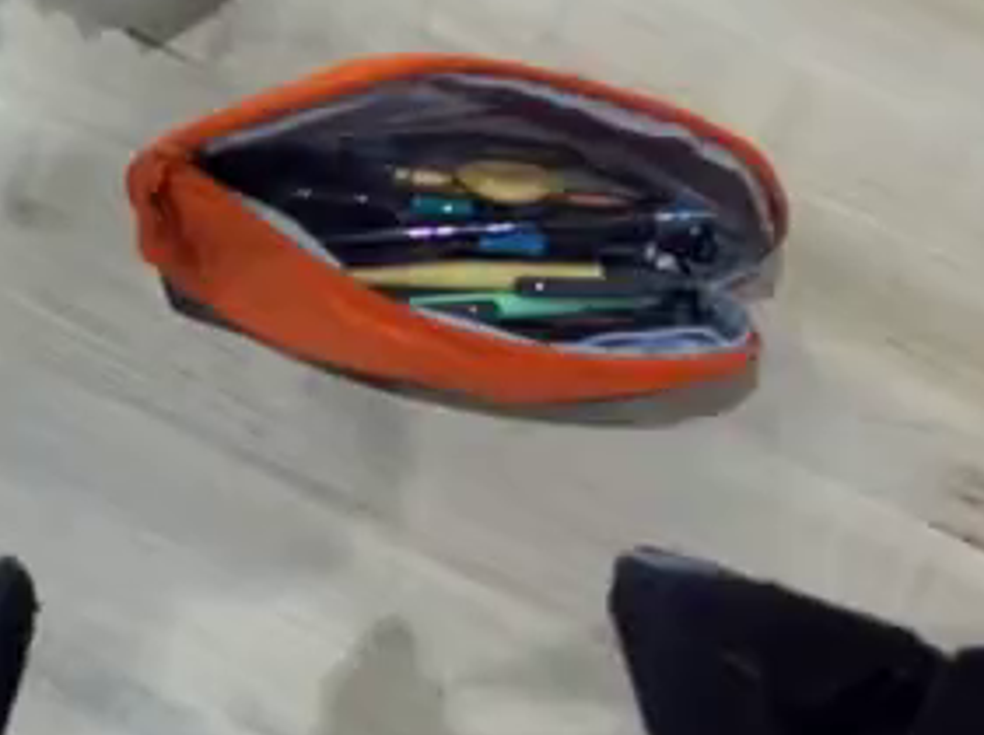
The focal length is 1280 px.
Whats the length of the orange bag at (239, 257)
237 mm
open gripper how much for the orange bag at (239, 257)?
107 mm
